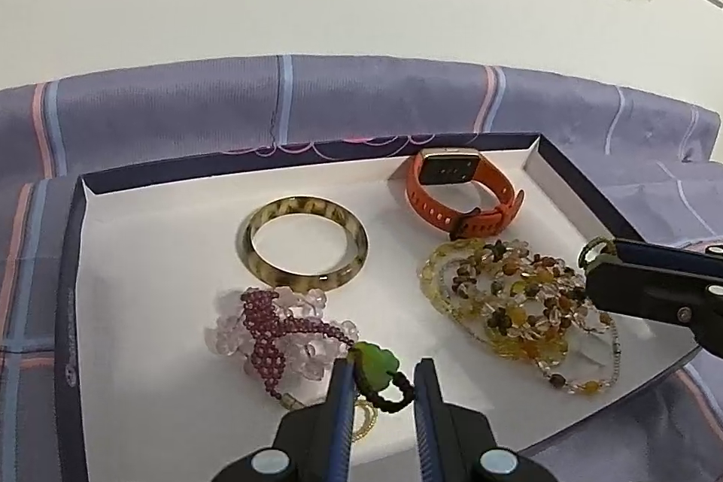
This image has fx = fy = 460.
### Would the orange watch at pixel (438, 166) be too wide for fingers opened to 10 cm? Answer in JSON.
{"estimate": false}

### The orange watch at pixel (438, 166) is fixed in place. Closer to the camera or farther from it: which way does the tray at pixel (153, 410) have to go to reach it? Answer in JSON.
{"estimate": "farther"}

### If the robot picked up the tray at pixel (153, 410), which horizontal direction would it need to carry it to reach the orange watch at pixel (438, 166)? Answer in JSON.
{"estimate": "right"}

